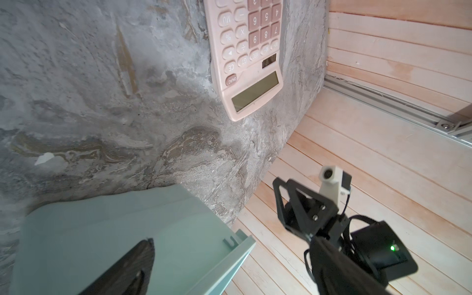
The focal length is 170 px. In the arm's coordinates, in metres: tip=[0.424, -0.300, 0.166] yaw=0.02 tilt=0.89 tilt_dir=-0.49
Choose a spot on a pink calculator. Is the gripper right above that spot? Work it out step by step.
Pink calculator: pixel (245, 56)
Going straight down, the gripper lands at: (122, 125)
Offset right in the image ≈ 0.151 m
Offset up in the image ≈ 0.023 m
Image right, in the arm's axes = (cos(yaw), sin(yaw)) = (cos(0.02), sin(0.02)) = (1.000, 0.020)
Image up, in the arm's axes = (-sin(yaw), cos(yaw)) = (-0.020, 1.000)
Move = offset right * image right + offset up * image up = 0.151 * (1.000, 0.020) + 0.023 * (-0.020, 1.000) = (0.151, 0.026) m
Target = tip + move = (0.424, -0.300) + (0.151, 0.026) = (0.575, -0.274) m
Distance to move = sqrt(0.151^2 + 0.026^2) = 0.153 m
Lined up (within 0.02 m)? 0.153 >= 0.02, so no
